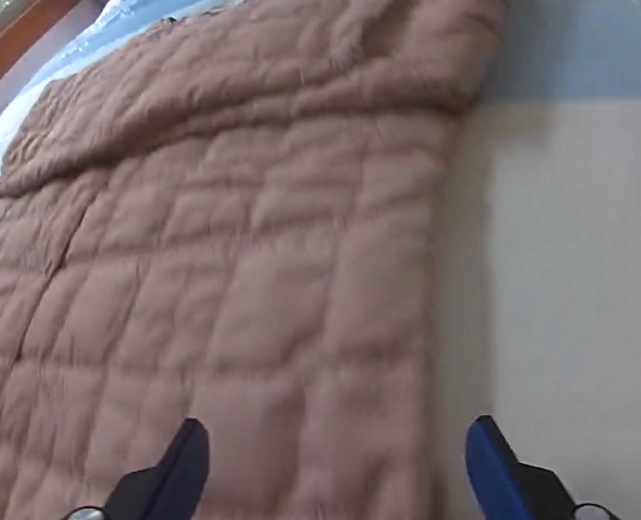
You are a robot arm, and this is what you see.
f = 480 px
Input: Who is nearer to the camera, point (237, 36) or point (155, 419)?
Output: point (155, 419)
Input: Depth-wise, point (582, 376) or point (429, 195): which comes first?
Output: point (582, 376)
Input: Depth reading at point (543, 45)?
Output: about 0.233 meters
